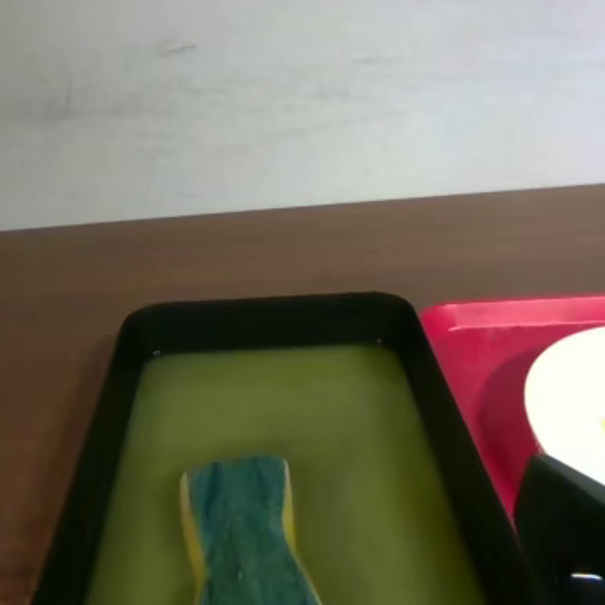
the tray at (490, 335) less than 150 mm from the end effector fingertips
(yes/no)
No.
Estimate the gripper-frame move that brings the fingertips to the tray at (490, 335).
173 mm to the right, then 132 mm down, then 269 mm forward.
